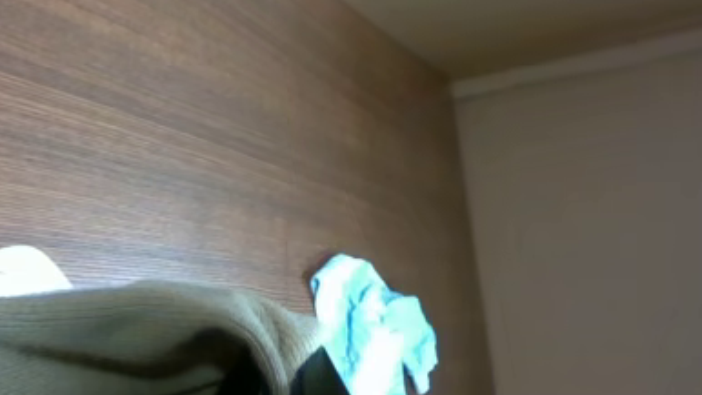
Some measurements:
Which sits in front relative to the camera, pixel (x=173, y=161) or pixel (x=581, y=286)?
pixel (x=173, y=161)
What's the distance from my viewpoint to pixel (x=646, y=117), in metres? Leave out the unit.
0.851
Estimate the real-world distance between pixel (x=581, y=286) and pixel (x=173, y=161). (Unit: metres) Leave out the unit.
0.639
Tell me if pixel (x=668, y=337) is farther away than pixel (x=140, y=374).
yes
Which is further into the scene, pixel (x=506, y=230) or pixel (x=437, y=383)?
pixel (x=506, y=230)
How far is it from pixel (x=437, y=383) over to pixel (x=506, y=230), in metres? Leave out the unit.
0.283
